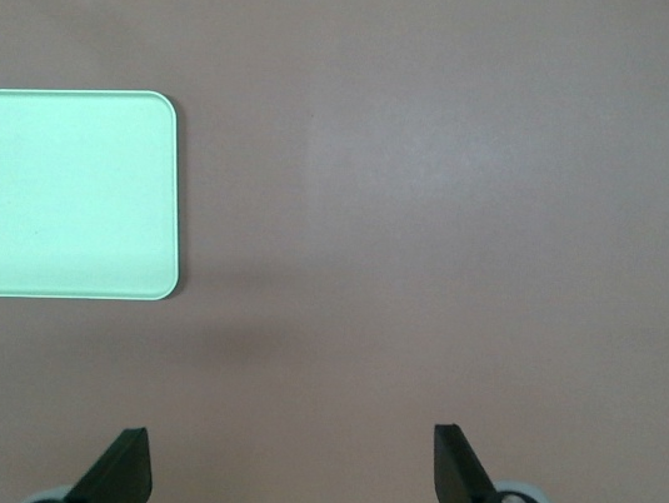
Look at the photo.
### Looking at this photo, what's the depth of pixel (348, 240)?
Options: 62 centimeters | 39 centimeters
62 centimeters

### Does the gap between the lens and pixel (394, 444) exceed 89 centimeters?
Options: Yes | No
No

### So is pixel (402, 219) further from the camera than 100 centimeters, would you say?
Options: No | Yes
No

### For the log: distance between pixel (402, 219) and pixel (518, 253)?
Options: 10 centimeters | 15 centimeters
15 centimeters

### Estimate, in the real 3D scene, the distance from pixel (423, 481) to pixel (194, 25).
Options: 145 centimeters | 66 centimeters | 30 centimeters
66 centimeters

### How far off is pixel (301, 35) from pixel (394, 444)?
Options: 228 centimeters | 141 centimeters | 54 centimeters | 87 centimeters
54 centimeters

